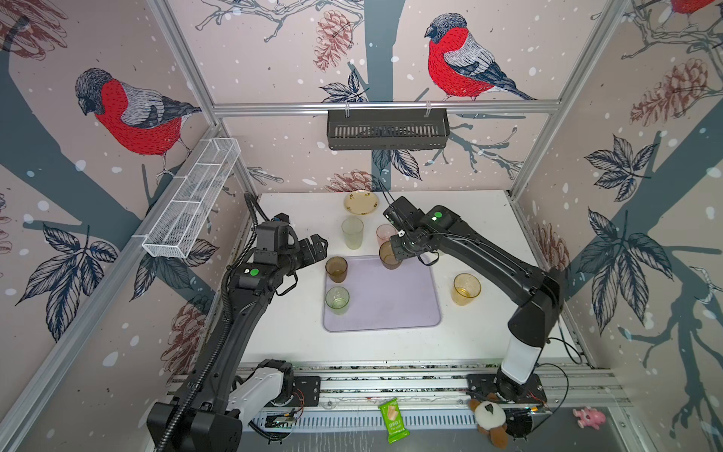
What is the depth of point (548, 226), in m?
1.029
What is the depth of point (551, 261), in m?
1.028
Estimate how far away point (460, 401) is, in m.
0.728
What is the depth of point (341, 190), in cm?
125.7
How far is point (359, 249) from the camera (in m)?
1.052
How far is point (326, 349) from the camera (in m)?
0.842
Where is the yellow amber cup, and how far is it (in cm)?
(465, 289), 92.9 cm
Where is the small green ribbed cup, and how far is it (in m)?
(337, 297), 0.907 m
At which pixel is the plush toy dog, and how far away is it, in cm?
(490, 417), 68.0 cm
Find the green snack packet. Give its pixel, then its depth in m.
(391, 411), 0.701 m
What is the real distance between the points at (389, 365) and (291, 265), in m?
0.440
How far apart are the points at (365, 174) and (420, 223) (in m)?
0.688
